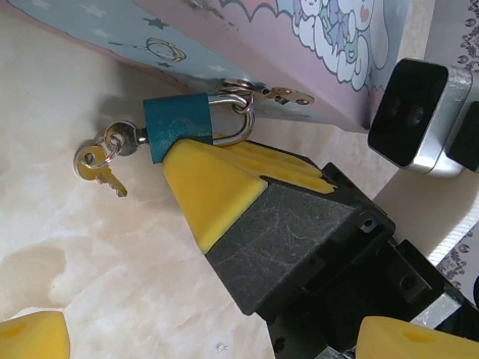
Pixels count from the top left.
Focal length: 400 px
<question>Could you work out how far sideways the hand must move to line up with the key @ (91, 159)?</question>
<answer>Left: 4.7 centimeters</answer>
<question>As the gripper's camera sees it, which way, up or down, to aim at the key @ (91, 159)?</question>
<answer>Up</answer>
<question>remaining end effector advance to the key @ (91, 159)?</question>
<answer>7.4 centimeters</answer>
